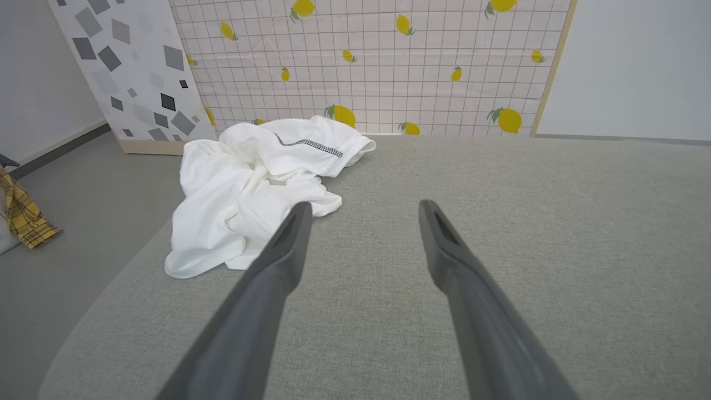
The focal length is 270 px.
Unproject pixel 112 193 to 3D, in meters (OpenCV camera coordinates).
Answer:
(-0.962, 0.011, 1.035)

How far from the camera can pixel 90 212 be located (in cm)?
94.8

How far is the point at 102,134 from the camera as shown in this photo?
1.540m

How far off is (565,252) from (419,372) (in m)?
0.182

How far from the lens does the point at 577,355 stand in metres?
0.190

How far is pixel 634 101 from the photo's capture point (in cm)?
96.9

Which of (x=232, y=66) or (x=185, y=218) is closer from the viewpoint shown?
(x=185, y=218)

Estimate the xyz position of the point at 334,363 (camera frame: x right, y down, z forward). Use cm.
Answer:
(-1.6, 12.9, 20.0)

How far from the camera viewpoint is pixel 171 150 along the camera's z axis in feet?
3.993

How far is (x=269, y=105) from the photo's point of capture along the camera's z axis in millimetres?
1018

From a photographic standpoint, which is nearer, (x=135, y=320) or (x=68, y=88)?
(x=135, y=320)

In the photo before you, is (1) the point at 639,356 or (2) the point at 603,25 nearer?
(1) the point at 639,356

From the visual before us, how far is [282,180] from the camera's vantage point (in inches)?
12.87

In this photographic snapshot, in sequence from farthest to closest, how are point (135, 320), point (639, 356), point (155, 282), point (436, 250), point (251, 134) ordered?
point (251, 134), point (155, 282), point (135, 320), point (639, 356), point (436, 250)

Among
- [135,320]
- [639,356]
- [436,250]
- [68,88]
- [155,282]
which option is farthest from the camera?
[68,88]

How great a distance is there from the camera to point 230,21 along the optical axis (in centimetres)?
86.3

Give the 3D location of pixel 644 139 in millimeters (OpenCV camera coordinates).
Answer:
(1166, -210, 1042)

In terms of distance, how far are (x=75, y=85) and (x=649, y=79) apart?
2550mm

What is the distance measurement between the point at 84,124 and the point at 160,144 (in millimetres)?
646

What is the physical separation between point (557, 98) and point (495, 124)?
302 mm

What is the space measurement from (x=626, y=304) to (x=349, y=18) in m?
0.898

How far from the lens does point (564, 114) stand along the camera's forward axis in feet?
3.395

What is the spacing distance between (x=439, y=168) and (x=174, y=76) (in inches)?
42.86
